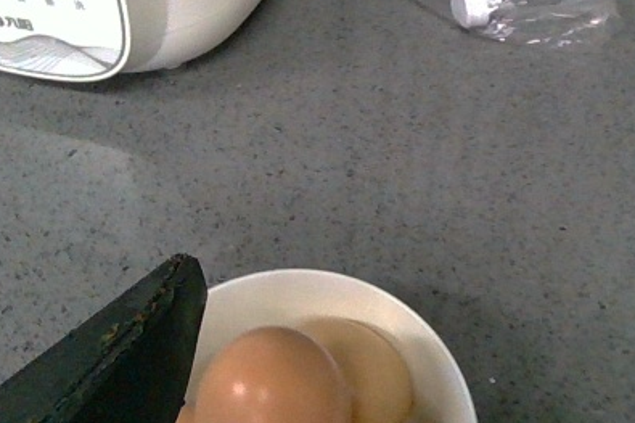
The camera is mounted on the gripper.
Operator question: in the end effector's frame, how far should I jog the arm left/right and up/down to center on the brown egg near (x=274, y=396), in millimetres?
40 millimetres left, then 72 millimetres down
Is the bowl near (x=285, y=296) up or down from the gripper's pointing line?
down
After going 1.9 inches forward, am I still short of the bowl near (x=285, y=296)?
yes
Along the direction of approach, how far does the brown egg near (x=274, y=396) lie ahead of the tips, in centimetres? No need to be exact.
about 3 centimetres
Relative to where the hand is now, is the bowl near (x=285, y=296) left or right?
left
